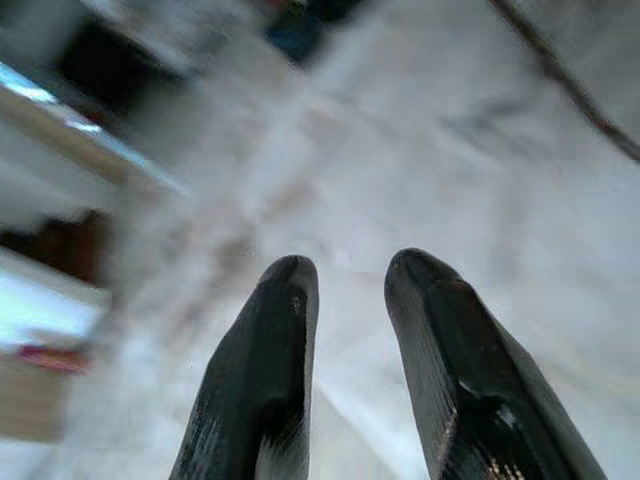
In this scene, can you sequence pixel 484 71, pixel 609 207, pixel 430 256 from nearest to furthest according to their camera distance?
pixel 430 256 < pixel 609 207 < pixel 484 71

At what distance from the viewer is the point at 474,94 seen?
99.0 cm

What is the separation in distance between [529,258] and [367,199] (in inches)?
17.02

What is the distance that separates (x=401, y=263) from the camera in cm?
9.3

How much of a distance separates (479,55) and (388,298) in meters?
1.123

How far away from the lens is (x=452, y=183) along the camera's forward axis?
36.38 inches

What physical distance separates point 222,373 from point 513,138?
3.198 ft

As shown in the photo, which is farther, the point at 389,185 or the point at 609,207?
the point at 389,185

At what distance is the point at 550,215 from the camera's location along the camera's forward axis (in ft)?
2.702

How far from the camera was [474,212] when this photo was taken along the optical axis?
2.865ft

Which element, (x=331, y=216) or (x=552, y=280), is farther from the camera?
(x=331, y=216)

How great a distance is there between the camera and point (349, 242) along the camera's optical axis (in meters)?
1.063

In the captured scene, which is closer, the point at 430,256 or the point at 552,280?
the point at 430,256

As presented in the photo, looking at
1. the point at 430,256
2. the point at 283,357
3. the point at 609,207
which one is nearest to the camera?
the point at 283,357

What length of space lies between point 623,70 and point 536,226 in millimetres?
359

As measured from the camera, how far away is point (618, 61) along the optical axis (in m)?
0.813

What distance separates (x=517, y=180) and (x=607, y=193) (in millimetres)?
170

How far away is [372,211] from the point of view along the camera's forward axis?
105.7cm

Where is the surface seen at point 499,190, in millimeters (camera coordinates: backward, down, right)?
(-866, -111, 393)

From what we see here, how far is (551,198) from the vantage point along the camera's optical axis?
828 mm

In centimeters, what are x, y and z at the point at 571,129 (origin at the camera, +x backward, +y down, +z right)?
(-83.5, -23.7, 53.4)

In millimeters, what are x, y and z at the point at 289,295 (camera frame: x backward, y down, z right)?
(-73, 10, -5)

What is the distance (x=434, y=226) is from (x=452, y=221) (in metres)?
0.041
